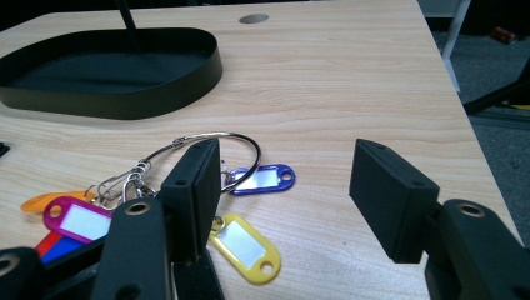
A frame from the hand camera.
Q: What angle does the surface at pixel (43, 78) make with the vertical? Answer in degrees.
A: 89 degrees.
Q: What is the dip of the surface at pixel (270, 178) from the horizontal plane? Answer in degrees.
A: 8 degrees.
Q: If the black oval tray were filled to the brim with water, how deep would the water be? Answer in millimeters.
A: 28 millimeters.
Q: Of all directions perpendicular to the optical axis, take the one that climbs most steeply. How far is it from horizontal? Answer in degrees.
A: 47 degrees.
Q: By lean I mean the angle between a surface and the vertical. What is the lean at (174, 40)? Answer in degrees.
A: 9 degrees.
